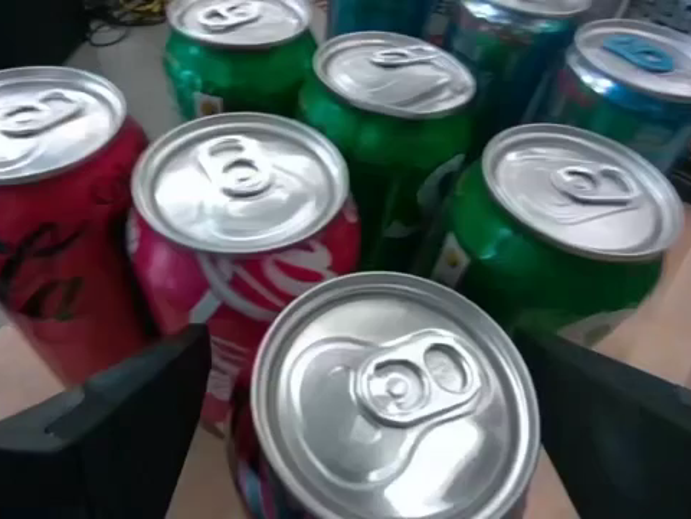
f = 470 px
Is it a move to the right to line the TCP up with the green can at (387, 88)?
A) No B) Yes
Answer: B)
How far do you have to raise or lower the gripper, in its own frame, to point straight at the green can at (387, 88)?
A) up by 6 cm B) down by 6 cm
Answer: A)
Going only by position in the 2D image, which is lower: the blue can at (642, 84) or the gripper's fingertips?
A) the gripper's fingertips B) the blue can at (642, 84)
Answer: A)
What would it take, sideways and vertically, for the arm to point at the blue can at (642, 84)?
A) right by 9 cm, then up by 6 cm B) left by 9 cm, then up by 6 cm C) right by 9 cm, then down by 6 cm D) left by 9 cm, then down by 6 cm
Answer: A)
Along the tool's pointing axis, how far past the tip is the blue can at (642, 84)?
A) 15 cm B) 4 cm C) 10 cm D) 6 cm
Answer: D)
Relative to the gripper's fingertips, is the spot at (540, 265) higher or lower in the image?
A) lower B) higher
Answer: B)
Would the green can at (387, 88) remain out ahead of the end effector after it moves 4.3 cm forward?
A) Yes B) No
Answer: A)
